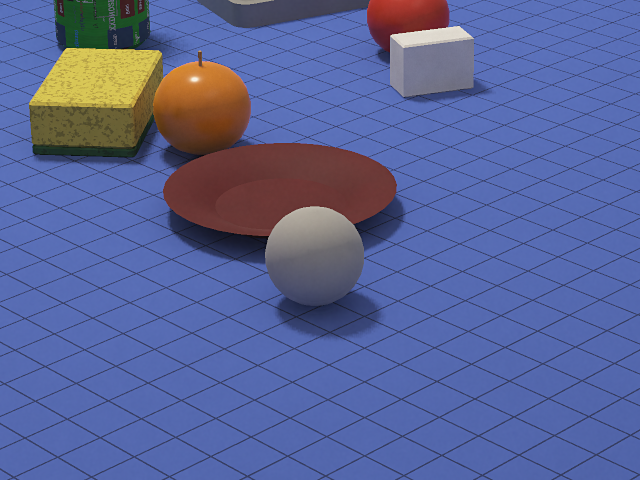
Looking at this photo, is the plate or the ball farther from where the picture was taken? Reply in plain English.
I'd go with the plate.
Estimate the block at column 431, row 61's real width, not how big it looks in the image. (Unit: feet) Reply in plain English.
That'd be about 0.2 feet.
Looking at the ball, how wide is it? (Unit: feet) Reply in plain English.
It measures about 0.2 feet.
Depth reading at the sponge at column 96, row 103? (Unit: feet) Reply in plain English.
Its depth is about 4.7 feet.
